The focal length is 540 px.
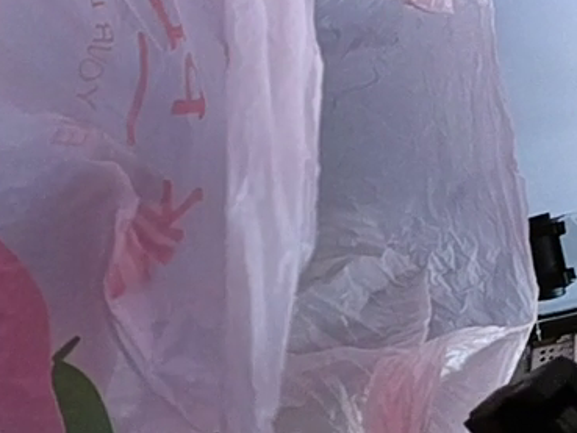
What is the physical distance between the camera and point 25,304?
9.5 centimetres

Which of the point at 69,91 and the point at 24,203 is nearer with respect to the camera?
the point at 24,203

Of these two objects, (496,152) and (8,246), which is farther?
(496,152)

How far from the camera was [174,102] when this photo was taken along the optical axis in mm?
116

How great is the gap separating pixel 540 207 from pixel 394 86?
1.853ft

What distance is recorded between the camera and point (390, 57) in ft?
0.93

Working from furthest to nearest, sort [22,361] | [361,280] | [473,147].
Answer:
[473,147] > [361,280] > [22,361]

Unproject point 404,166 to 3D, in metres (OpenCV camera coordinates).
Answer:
(0.063, -0.026, 0.284)

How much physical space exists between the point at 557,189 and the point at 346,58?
57.6 cm

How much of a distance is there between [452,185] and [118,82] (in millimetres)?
202

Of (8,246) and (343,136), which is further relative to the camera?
(343,136)

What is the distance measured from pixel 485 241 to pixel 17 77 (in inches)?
8.82

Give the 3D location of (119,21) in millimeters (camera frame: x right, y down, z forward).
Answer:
(-43, -49, 125)

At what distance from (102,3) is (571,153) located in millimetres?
725

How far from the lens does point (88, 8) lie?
12.8 centimetres

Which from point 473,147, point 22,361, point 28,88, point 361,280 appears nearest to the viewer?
point 22,361

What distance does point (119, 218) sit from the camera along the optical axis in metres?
0.11

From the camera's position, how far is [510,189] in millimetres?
266

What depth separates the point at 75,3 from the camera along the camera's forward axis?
0.13 meters

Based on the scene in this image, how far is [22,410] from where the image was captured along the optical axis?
9.3 centimetres

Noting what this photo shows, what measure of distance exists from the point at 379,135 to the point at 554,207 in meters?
0.57

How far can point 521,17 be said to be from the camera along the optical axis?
637mm

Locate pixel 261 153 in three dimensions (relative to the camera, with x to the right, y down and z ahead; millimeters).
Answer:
(-5, -11, 94)
